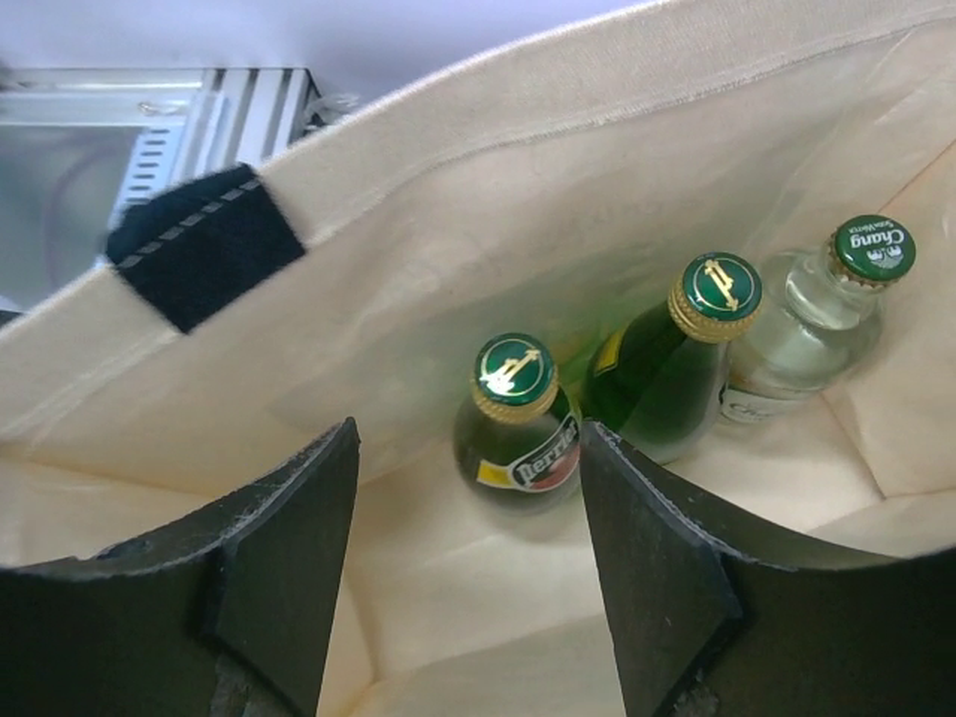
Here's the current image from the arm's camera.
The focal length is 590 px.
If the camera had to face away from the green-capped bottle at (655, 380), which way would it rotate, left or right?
left
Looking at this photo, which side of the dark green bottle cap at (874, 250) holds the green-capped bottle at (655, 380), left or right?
left
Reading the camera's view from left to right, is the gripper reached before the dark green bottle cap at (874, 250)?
yes
